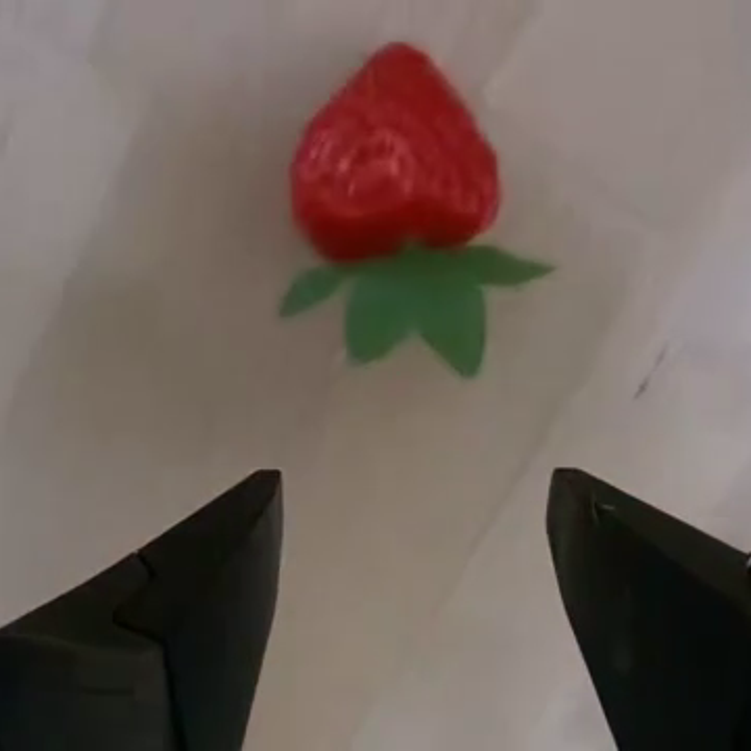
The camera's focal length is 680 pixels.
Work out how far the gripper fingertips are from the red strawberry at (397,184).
~4.9 cm.

